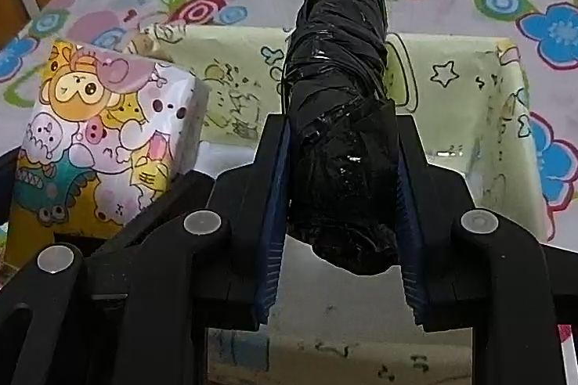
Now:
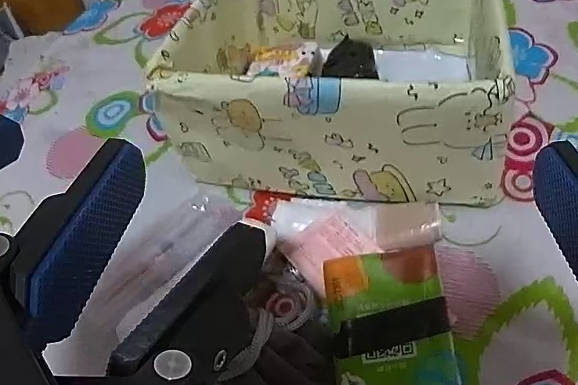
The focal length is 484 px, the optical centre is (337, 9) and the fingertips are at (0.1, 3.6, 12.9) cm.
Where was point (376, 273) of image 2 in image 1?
out of view
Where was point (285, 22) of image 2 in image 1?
[217, 117]
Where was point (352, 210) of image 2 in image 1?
out of view
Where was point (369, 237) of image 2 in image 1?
out of view
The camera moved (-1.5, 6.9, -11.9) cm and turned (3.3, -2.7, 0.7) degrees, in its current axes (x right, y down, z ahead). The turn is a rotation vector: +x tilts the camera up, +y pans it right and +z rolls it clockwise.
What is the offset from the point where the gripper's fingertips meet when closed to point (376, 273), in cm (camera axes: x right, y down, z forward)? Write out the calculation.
Same point in image 1: out of view, so can't triangulate
Estimated depth ≈ 19.4 cm
Right of the camera ≈ 1.8 cm
Down from the camera ≈ 11.9 cm
Offset = (right, down, depth) − fingertips = (1.8, 11.9, 19.4) − (0.1, 3.6, 12.9) = (1.7, 8.3, 6.5) cm
If I closed now, would that point be between the fingertips? no
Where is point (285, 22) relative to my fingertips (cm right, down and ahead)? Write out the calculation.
Same point in image 1: (217, 117)
Lens distortion: small
Corrected for the turn = (217, 117) rotated by (-3.3, 2.7, -0.7) degrees = (241, 147)
Shift in y = 147 − 22 = 125 px
Pixels from centre = 147 − 9 = 138 px
Depth = (focal length × move down − pixels from centre × move ahead) / shift = (484 × 6.9 − 138 × (-11.9)) / 125 = (3339.6 − (-1642.2)) / 125 = 4981.8 / 125 = 39.9 cm
Right of the camera = (x − centre x) × depth / focal length = (285 − 337) × 39.9 / 484 = -4.3 cm
Down from the camera = (y − centre y) × depth / focal length = (22 − 9) × 39.9 / 484 = 1.1 cm
Offset = (right, down, depth) − fingertips = (-4.3, 1.1, 39.9) − (0.1, 3.6, 12.9) = (-4.4, -2.5, 27.0) cm
If I closed now, would that point be between the fingertips? no
